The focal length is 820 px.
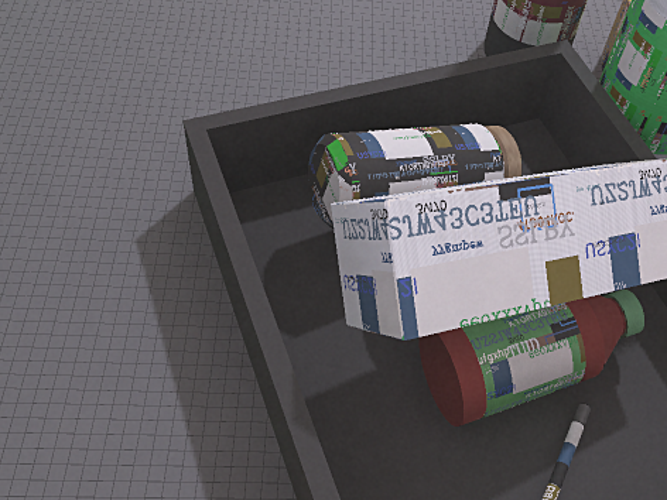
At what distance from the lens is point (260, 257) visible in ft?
1.919

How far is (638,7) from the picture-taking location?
0.543m

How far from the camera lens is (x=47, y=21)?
0.719 m

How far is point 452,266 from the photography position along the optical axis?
1.365ft

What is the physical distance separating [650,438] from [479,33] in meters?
0.394

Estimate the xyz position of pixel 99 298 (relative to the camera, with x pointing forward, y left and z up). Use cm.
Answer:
(56.6, 15.4, -3.2)

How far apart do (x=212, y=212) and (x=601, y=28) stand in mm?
436

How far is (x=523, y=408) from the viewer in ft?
1.724

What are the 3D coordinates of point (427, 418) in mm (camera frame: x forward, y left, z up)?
(520, -59, -106)

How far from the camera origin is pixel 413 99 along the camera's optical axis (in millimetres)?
601

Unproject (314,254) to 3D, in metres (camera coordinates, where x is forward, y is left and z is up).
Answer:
(0.588, 0.013, -0.003)

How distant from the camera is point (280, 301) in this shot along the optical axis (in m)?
0.565

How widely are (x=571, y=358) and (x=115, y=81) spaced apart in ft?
1.393

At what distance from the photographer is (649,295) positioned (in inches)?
22.74

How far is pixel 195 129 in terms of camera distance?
21.85 inches
